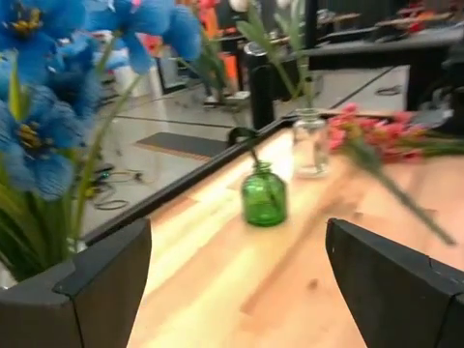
Question: Relative to my gripper, is the green vase at column 265, row 196 on the left or the right?
Answer: Right.

Question: With 47 cm more along my pointing direction, would I still be short of the green vase at column 265, row 196?
Answer: No.

